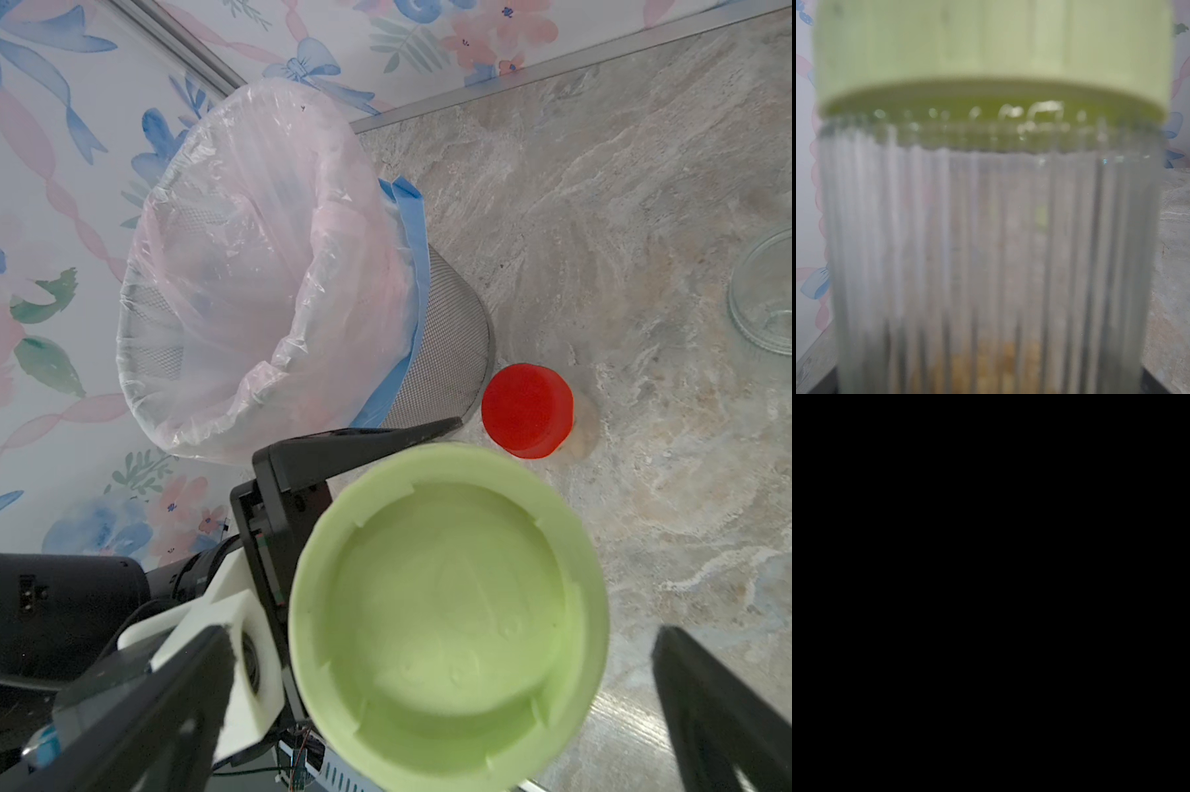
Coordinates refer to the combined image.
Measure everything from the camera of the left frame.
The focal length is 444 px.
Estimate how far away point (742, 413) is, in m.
0.380
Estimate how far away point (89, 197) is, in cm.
58.7
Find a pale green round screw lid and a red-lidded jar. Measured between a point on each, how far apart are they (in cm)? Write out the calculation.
Pale green round screw lid: pixel (451, 616), depth ≈ 11.0 cm
Red-lidded jar: pixel (526, 409), depth ≈ 34.5 cm
Offset in the image plane ≈ 7.3 cm
Depth offset = 34.5 − 11.0 = 23.5 cm
Distance = √(offset in the image plane² + depth offset²) = √(7.3² + 23.5²) = 24.6 cm
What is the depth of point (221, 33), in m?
0.638
